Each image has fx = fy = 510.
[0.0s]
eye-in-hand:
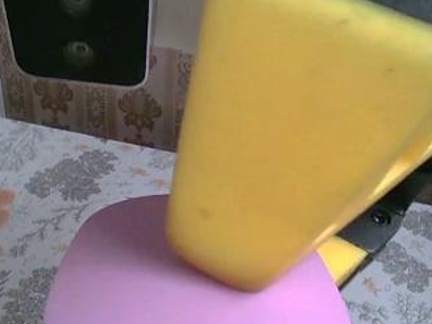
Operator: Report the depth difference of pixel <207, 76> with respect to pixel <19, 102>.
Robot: -73.6 centimeters
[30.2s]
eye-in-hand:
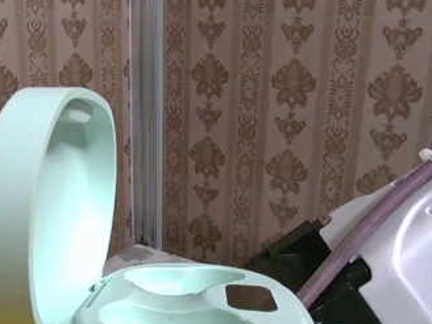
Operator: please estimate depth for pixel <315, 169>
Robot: 76.9 centimeters
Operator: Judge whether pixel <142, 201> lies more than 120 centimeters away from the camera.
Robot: Nope
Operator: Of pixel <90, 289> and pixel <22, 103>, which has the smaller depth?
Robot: Pixel <22, 103>
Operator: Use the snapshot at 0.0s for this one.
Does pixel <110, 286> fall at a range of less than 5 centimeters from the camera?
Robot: Nope
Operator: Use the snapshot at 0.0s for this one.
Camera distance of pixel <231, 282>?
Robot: 6.6 centimeters
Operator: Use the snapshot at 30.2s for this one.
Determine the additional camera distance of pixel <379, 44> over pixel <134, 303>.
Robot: 60.7 centimeters
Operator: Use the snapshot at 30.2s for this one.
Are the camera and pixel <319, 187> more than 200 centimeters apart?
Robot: Nope
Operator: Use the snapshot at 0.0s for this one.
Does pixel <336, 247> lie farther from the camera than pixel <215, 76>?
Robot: Yep
